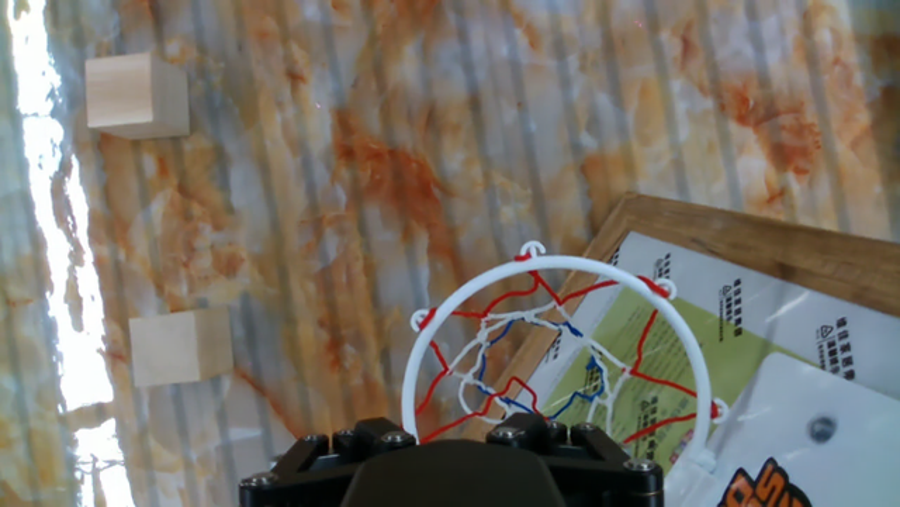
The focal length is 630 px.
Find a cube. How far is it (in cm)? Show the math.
Position in the image: (138, 110)
Edges: (134, 55), (139, 139)
Span in the image = √((139 - 134)² + (139 - 55)²) = 84 px
True span ≈ 7.2 cm
Depth = focal length · true span / span in the image = 630 · 7.2 / 84 = 54.0 cm
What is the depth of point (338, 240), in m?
0.579
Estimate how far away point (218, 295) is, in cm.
59.4
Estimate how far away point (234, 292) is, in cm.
59.2
